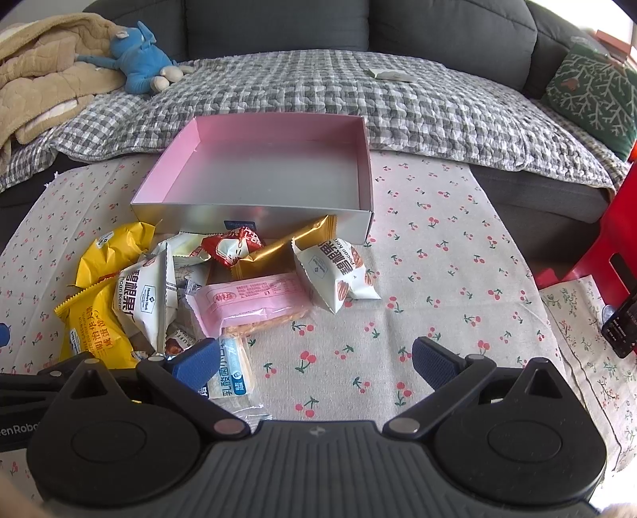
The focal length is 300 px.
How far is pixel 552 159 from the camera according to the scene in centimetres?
39.7

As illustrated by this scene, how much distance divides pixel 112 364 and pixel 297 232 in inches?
7.12

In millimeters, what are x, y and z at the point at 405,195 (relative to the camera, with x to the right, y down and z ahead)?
(110, -93, 347)

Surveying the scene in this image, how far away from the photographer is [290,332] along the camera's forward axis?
9.11 inches

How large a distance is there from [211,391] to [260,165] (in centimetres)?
28.6

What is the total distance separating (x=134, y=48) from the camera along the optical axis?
516 millimetres

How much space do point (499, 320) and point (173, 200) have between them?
38.2cm

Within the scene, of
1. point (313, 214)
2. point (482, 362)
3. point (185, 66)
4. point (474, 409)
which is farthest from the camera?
point (185, 66)

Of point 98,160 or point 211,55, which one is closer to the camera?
point 98,160

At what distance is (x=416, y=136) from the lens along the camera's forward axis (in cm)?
39.3

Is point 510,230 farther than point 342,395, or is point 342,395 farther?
point 510,230

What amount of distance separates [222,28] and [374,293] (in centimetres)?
88.4

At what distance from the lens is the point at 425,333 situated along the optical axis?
23.1cm

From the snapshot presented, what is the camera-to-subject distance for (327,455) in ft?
0.16

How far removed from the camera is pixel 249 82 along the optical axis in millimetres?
458

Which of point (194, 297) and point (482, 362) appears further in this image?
point (194, 297)

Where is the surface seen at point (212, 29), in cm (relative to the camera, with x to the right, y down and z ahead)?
(-31.0, -71.8, 62.1)

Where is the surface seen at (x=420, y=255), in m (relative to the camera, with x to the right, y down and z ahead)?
(0.105, -0.016, 0.286)

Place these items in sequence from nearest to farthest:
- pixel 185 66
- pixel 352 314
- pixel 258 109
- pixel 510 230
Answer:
1. pixel 352 314
2. pixel 258 109
3. pixel 510 230
4. pixel 185 66

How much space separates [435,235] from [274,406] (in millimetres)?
237

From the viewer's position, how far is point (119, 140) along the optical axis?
0.41 meters

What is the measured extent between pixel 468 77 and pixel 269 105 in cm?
63.6

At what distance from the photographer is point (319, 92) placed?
15.97 inches
